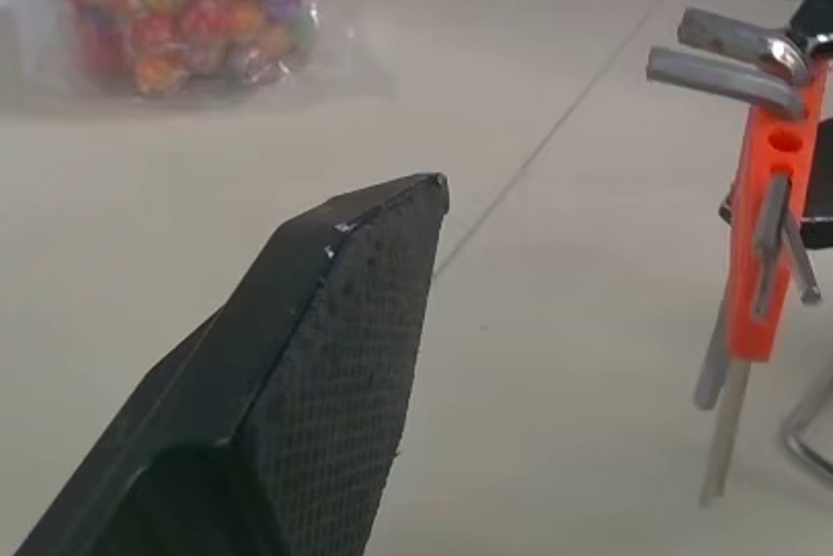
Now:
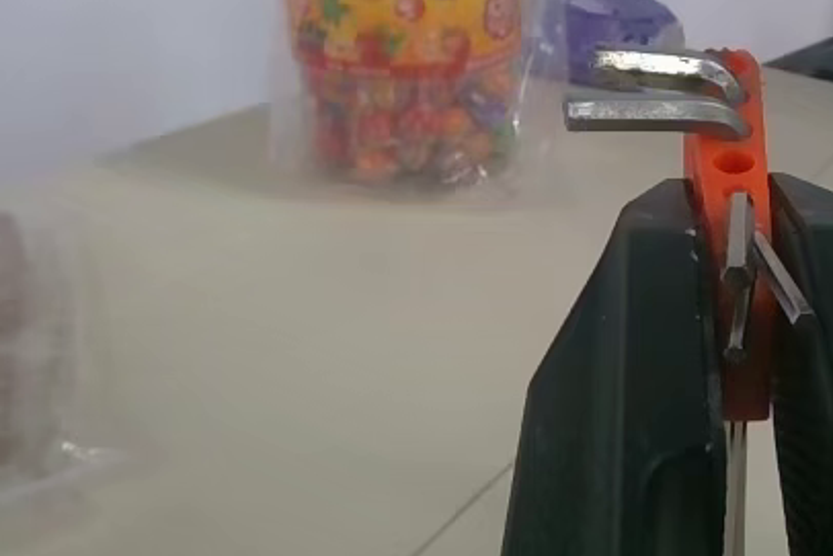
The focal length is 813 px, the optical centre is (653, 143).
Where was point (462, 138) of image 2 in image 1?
[256, 35]
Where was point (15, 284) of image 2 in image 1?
out of view
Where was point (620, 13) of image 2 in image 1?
out of view
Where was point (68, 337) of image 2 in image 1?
out of view
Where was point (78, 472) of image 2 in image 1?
out of view
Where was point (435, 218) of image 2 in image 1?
[239, 123]
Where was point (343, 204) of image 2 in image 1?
[129, 118]
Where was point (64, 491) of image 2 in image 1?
out of view
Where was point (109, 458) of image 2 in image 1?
out of view
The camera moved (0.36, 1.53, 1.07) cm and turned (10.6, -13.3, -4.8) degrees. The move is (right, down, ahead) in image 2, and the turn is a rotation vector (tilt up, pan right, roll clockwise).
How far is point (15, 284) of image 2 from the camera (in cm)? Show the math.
Match in image 1: out of view, so can't triangulate
Depth ≈ 33.4 cm
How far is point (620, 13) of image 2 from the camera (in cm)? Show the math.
Match in image 1: out of view, so can't triangulate
Depth ≈ 68.8 cm
